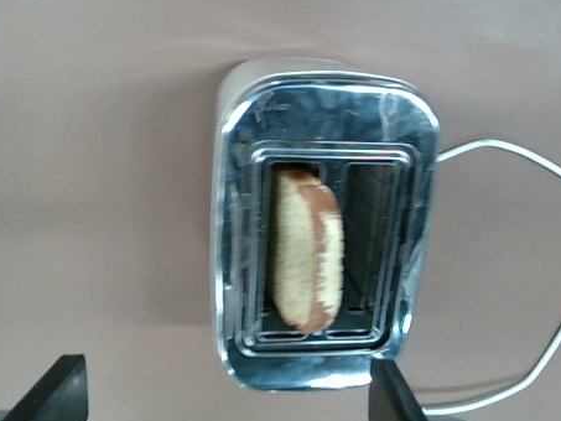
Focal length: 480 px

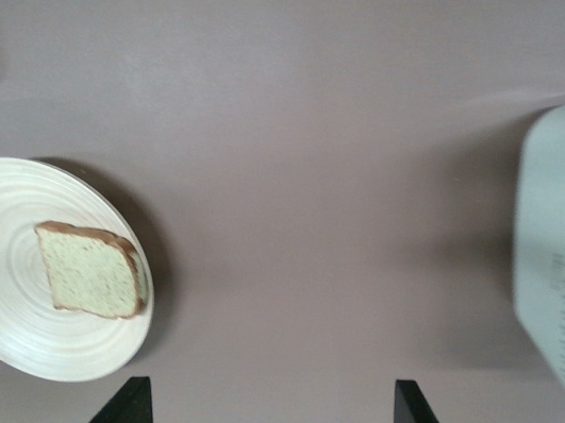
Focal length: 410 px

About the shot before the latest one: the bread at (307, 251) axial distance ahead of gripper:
14.3cm
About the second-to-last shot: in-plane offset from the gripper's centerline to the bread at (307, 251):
Right 4.0cm / up 0.6cm
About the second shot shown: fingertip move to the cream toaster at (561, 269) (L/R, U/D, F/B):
Right 21.5cm / up 1.7cm / forward 15.8cm
